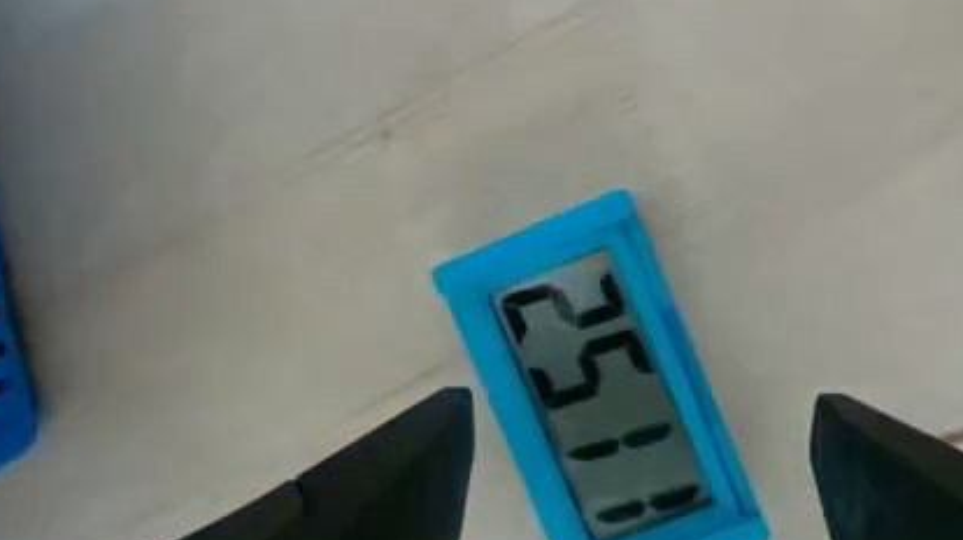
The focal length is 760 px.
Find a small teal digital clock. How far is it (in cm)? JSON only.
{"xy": [554, 294], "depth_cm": 12.6}
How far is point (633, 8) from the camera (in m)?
0.134
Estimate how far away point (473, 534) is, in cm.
14.4
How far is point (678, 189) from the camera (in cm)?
13.6
